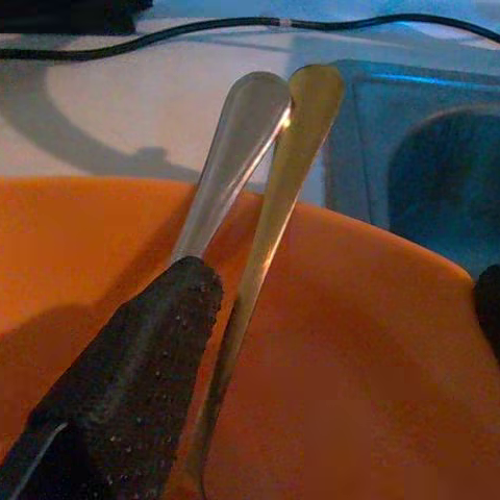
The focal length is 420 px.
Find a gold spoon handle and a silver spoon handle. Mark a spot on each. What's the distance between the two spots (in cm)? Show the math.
Gold spoon handle: pixel (284, 156), depth ≈ 10.9 cm
Silver spoon handle: pixel (233, 146), depth ≈ 11.0 cm
Gap in the image plane ≈ 1.4 cm
Depth gap = 11.0 - 10.9 = 0.1 cm
Straight-line distance = √(gap in the image plane² + depth gap²) = √(1.4² + 0.1²) = 1.4 cm
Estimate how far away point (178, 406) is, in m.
0.076
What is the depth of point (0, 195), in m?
0.105
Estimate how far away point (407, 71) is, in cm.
30.6
